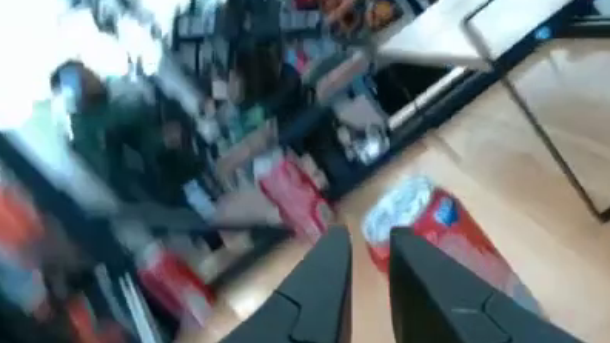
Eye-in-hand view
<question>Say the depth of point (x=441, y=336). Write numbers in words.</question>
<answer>Seven centimetres.</answer>
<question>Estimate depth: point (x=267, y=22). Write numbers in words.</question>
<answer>Fifty-nine centimetres.</answer>
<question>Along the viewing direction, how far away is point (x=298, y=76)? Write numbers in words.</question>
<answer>Seventy centimetres.</answer>
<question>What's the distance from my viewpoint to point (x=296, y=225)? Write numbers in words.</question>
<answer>Seventy centimetres.</answer>
